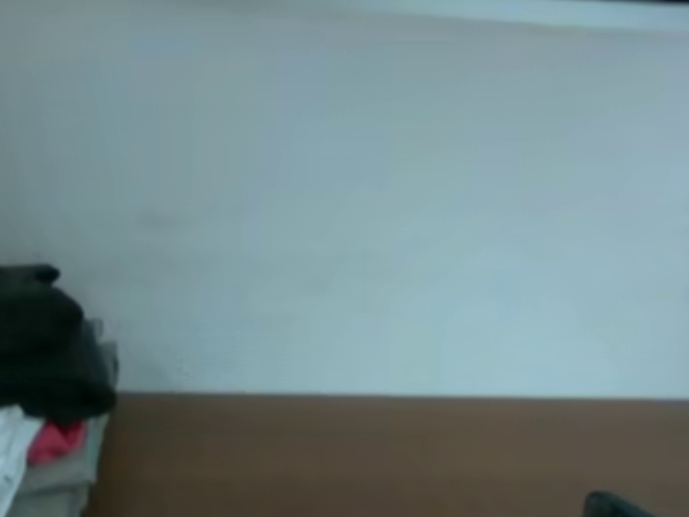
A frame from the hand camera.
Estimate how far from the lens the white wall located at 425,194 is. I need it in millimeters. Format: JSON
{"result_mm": 644}
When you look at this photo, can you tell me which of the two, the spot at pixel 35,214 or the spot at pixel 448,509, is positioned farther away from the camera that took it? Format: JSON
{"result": "spot at pixel 35,214"}
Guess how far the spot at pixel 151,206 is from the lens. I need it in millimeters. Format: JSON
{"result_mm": 604}
